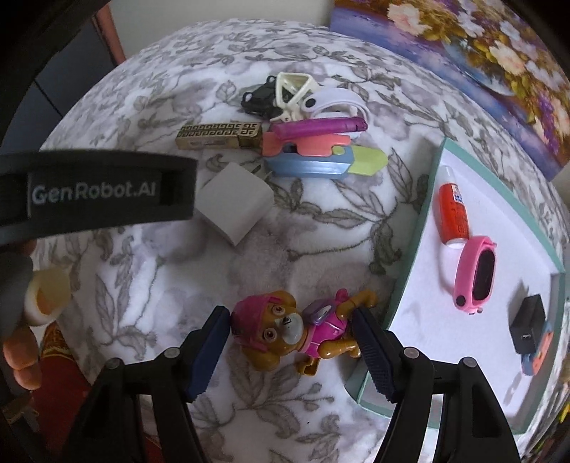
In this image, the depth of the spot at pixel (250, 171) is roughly 17 cm.
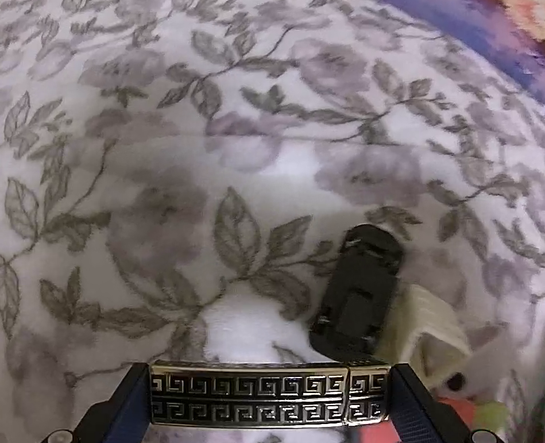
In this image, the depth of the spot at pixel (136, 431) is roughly 9 cm.
